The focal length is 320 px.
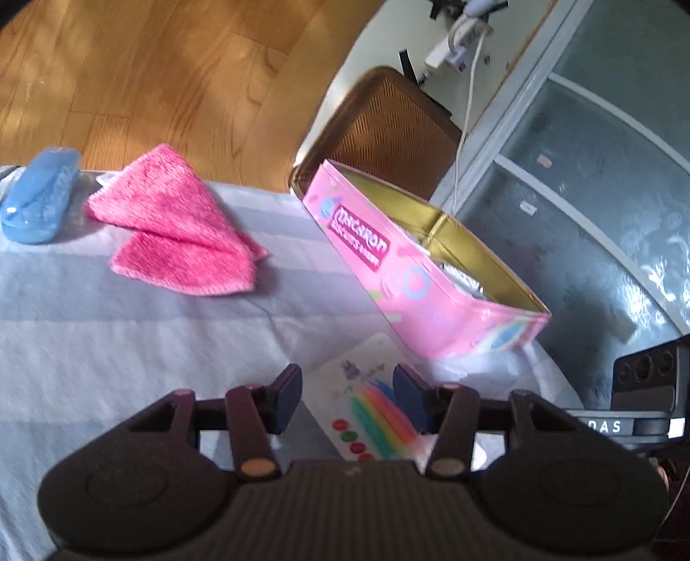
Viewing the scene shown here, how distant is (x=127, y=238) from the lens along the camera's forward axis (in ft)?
0.665

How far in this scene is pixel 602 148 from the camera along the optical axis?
0.487 meters

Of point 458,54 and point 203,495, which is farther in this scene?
point 458,54

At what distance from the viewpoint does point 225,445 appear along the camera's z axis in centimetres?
13.3

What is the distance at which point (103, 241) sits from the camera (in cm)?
18.7

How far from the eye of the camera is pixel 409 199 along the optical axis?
22.22 inches

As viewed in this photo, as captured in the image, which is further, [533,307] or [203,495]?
[533,307]

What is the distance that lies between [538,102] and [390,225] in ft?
2.029

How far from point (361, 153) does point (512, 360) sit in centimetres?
42.2

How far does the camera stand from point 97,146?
0.261 meters

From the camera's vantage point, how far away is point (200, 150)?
1.250 ft

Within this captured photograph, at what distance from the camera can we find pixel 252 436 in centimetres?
7.1

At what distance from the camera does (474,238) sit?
57.1cm

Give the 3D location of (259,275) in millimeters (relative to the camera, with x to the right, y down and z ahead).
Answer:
(-78, -18, 261)

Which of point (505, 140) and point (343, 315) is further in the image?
point (505, 140)

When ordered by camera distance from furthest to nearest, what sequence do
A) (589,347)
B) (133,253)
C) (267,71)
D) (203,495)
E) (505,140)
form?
(505,140)
(589,347)
(267,71)
(133,253)
(203,495)

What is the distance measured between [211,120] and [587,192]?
0.710 meters

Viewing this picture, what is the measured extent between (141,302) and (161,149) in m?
0.174

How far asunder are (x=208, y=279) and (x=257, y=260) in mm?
78

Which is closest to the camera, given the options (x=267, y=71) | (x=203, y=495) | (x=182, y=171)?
(x=203, y=495)

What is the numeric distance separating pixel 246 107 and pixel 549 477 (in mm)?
489

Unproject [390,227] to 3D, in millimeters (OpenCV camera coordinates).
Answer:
(37, -69, 313)

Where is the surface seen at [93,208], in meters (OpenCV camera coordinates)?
(-0.207, -0.071, 0.189)
